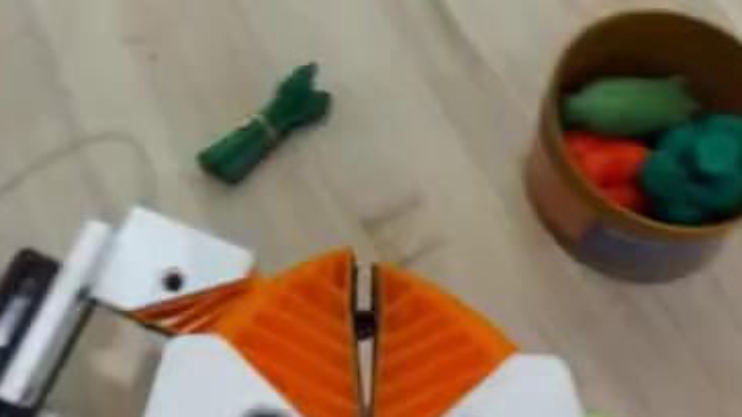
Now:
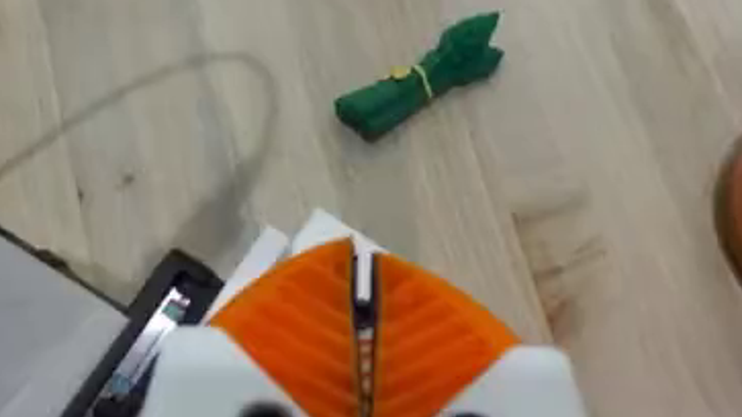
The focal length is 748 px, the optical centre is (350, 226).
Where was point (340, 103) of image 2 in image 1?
[198, 156]
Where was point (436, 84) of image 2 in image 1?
[278, 128]
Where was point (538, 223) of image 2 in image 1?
[384, 225]
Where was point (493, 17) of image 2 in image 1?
[312, 65]
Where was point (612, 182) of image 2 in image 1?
[438, 182]
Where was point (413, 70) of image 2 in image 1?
[254, 119]
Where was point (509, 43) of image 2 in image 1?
[335, 87]
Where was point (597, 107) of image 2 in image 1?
[417, 124]
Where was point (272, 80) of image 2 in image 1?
[142, 150]
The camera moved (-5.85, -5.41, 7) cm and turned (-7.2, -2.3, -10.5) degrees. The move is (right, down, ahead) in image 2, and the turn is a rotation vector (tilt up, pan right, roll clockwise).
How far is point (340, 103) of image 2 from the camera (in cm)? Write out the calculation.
Match in image 1: (198, 156)
Lens distortion: small
With the camera's turn undone = (198, 156) rotated by (7.2, 2.3, 10.5) degrees = (250, 36)
Parallax in x = 250 - 340 = -90 px
Pixels from centre = 250 - 350 = -100 px
Depth = (focal length * move right - pixels from centre * move ahead) / parallax = (748 * (-5.85) - (-100) * 7) / (-90) = (-4375.8 - (-700)) / (-90) = -3675.8 / (-90) = 40.8 cm
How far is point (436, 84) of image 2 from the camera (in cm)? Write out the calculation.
Match in image 1: (278, 128)
Lens distortion: small
With the camera's turn undone = (278, 128) rotated by (7.2, 2.3, 10.5) degrees = (335, 22)
Parallax in x = 335 - 436 = -101 px
Pixels from centre = 335 - 350 = -15 px
Depth = (focal length * move right - pixels from centre * move ahead) / parallax = (748 * (-5.85) - (-15) * 7) / (-101) = (-4375.8 - (-105)) / (-101) = -4270.8 / (-101) = 42.3 cm
